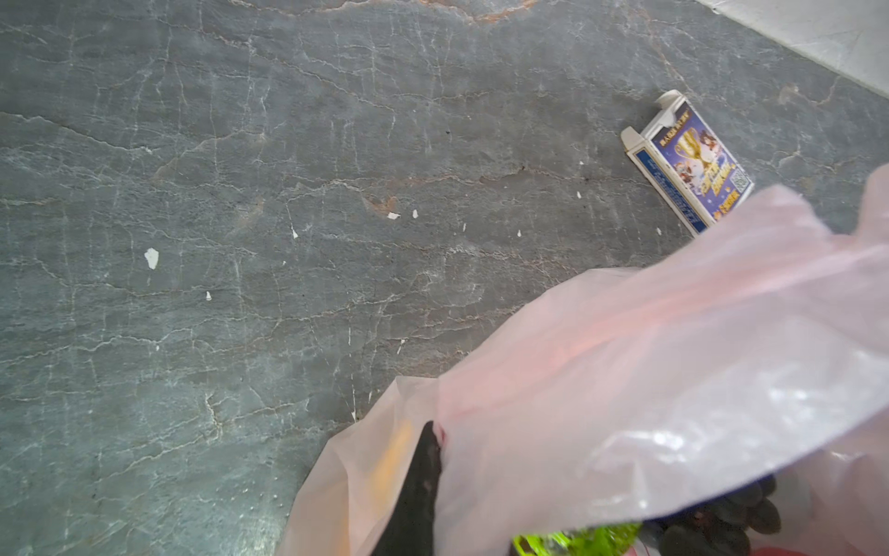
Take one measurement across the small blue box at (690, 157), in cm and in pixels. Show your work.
True size ≈ 6.3 cm
Edges: (654, 186), (717, 136)
Size in pixels = √((717 - 654)² + (186 - 136)²) = 80 px
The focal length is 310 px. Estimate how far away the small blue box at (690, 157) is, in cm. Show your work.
Depth = focal length · true size / size in pixels = 310 · 6.3 / 80 = 24.4 cm
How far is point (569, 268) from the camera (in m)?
0.221
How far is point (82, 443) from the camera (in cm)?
14.8
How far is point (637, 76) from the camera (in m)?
0.263
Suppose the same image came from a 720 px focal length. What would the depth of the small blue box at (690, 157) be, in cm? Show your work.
Depth = focal length · true size / size in pixels = 720 · 6.3 / 80 = 56.7 cm
